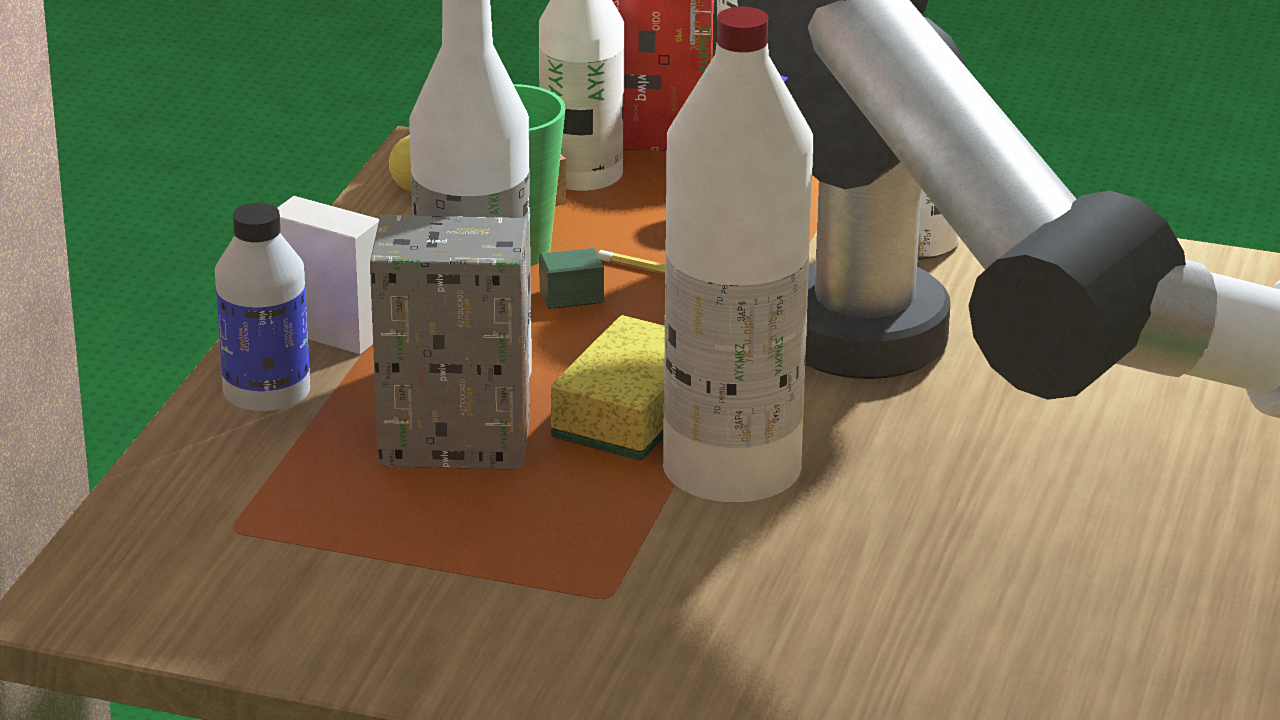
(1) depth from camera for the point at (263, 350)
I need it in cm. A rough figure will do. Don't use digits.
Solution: Two hundred eleven centimetres.
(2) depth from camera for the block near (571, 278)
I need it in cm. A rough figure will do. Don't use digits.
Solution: Two hundred twenty-five centimetres.
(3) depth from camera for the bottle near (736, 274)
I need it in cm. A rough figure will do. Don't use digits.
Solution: One hundred ninety-six centimetres.
